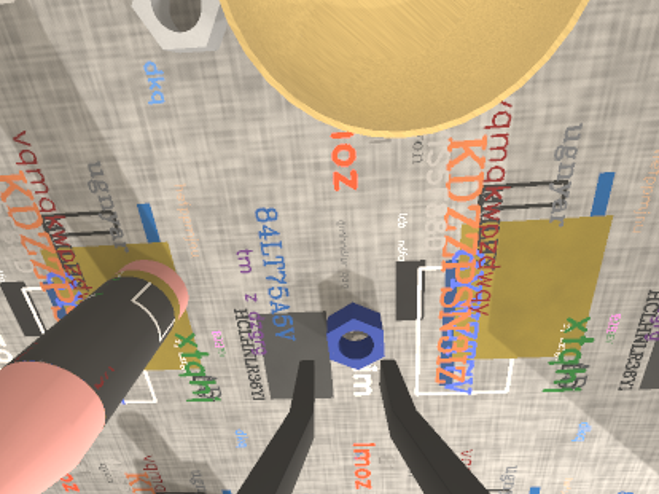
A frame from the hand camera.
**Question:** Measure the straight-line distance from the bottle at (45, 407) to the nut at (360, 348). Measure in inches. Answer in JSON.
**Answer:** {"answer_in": 7}

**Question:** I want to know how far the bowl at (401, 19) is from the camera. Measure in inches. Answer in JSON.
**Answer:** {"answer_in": 7}

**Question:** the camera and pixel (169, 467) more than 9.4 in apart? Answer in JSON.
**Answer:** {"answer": true}

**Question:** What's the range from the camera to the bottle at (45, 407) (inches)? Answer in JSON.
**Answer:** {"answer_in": 6}

